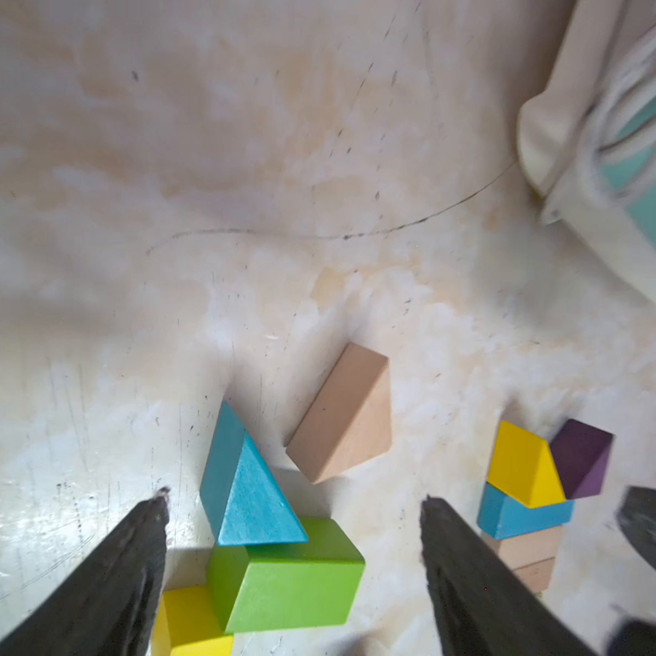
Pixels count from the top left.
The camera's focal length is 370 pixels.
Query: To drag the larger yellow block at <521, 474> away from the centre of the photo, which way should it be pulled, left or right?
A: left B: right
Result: B: right
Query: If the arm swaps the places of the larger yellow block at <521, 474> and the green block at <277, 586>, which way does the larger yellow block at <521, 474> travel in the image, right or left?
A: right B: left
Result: B: left
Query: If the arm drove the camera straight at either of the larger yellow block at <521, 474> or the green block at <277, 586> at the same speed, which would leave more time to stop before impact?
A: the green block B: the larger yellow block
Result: B: the larger yellow block
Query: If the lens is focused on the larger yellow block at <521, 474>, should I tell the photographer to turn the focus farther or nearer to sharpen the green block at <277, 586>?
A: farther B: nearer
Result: B: nearer
